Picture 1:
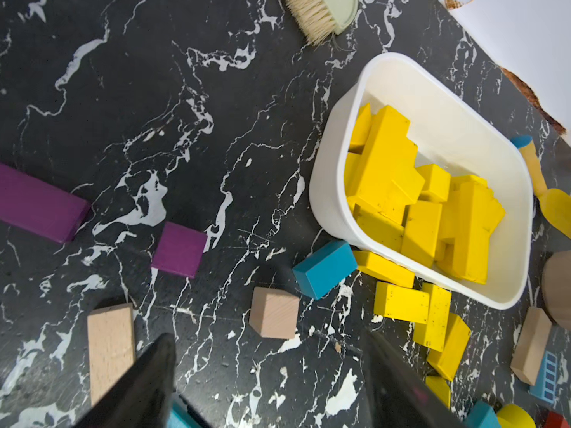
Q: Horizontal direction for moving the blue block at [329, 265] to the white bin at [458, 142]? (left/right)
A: Right.
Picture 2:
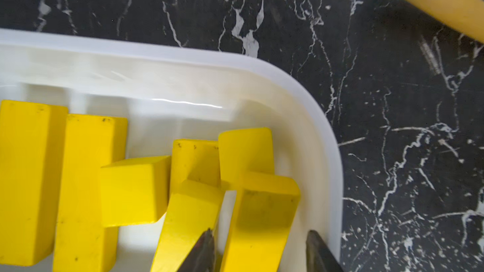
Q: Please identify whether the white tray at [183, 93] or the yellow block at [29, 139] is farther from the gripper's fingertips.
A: The yellow block.
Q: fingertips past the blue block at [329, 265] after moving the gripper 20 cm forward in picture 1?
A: Yes.
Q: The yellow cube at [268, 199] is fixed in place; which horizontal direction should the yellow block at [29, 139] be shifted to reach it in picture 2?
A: Right.
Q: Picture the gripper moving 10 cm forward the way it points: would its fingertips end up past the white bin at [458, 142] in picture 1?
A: No.
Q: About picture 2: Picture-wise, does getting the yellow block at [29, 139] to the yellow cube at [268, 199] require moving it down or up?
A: Down.
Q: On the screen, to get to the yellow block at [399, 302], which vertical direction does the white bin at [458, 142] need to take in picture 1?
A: Down.
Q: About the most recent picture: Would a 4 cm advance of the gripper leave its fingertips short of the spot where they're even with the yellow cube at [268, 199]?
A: No.
